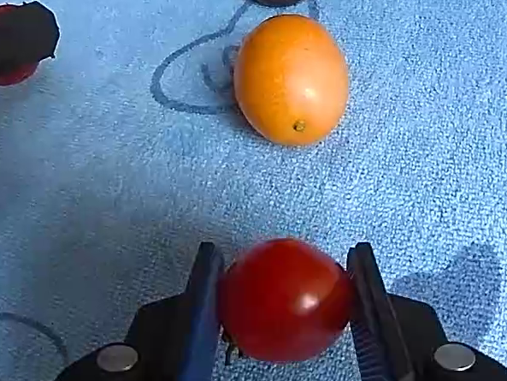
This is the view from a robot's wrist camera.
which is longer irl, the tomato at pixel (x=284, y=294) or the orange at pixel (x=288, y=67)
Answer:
the orange
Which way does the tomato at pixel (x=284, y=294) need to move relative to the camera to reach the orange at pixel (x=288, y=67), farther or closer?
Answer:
farther
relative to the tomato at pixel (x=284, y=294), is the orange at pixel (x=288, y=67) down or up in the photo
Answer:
up
